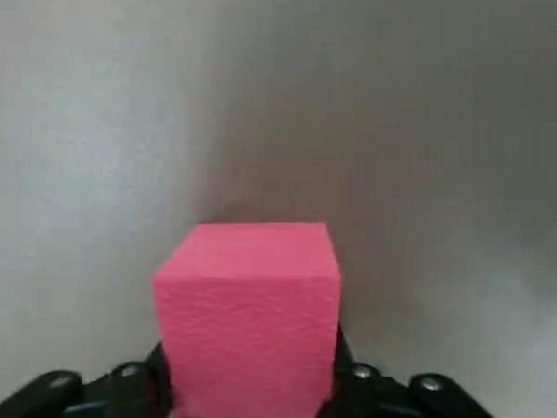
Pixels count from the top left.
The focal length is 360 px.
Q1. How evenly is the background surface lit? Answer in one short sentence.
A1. It is unevenly lit, with brighter patches on the left and a darker area toward the upper right.

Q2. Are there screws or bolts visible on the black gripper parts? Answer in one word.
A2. Yes

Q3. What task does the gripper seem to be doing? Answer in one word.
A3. Grasping

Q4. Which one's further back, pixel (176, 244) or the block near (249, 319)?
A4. pixel (176, 244)

